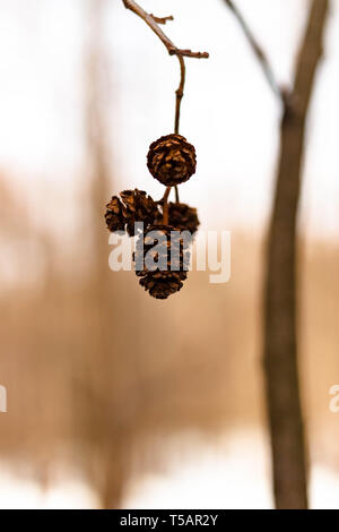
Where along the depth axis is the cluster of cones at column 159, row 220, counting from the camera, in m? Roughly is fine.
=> 0.23 meters.
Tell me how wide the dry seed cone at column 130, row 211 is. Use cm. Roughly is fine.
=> 1 centimeter.
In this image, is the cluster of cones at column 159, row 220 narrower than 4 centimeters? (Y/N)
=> Y.
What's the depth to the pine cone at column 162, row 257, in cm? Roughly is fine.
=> 22 centimeters.
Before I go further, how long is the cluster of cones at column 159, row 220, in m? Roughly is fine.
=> 0.04 meters.
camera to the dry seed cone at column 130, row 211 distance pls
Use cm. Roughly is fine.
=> 22 centimeters.
